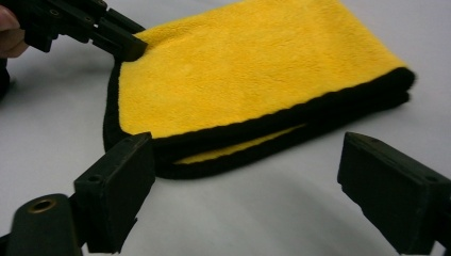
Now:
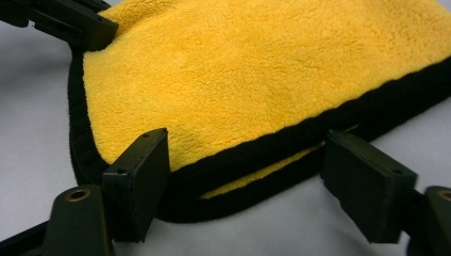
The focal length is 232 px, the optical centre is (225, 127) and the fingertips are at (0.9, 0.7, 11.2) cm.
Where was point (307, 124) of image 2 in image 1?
[266, 118]
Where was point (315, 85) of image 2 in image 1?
[277, 93]
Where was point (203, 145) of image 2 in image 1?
[190, 125]
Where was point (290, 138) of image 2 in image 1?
[251, 126]
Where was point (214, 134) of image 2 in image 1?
[198, 119]
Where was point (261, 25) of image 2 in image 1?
[248, 49]
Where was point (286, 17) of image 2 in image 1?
[268, 44]
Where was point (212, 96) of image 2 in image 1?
[203, 96]
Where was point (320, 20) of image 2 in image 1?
[293, 48]
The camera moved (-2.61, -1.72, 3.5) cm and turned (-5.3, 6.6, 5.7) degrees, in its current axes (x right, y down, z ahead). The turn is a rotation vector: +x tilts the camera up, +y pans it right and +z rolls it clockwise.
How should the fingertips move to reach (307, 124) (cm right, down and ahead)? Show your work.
In image 1: (266, 118)
Lens distortion: small
Corrected for the turn = (266, 118) rotated by (5.3, -6.6, -5.7) degrees = (237, 94)
Parallax in x = 237 − 307 = -70 px
Pixels from centre = 237 − 225 = 12 px
Depth = (focal length × move right − pixels from centre × move ahead) ÷ parallax = (232 × (-2.61) − 12 × 3.5) ÷ (-70) = (-605.52 − 42) ÷ (-70) = -647.52 ÷ (-70) = 9.3 cm
Right of the camera = (x − centre x) × depth ÷ focal length = (307 − 225) × 9.3 ÷ 232 = 3.3 cm
Down from the camera = (y − centre y) × depth ÷ focal length = (124 − 127) × 9.3 ÷ 232 = -0.1 cm
Offset = (right, down, depth) − fingertips = (3.3, -0.1, 9.3) − (0.9, 0.7, 11.2) = (2.4, -0.8, -1.9) cm
Would the fingertips close on that exact spot? maybe
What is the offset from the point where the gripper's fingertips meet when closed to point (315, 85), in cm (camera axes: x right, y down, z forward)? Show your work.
In image 1: (277, 93)
Lens distortion: small
Corrected for the turn = (277, 93) rotated by (5.3, -6.6, -5.7) degrees = (246, 68)
Parallax in x = 246 − 315 = -69 px
Pixels from centre = 246 − 225 = 21 px
Depth = (focal length × move right − pixels from centre × move ahead) ÷ parallax = (232 × (-2.61) − 21 × 3.5) ÷ (-69) = (-605.52 − 73.5) ÷ (-69) = -679.02 ÷ (-69) = 9.8 cm
Right of the camera = (x − centre x) × depth ÷ focal length = (315 − 225) × 9.8 ÷ 232 = 3.8 cm
Down from the camera = (y − centre y) × depth ÷ focal length = (85 − 127) × 9.8 ÷ 232 = -1.8 cm
Offset = (right, down, depth) − fingertips = (3.8, -1.8, 9.8) − (0.9, 0.7, 11.2) = (2.9, -2.5, -1.4) cm
Would the fingertips close on that exact spot? no
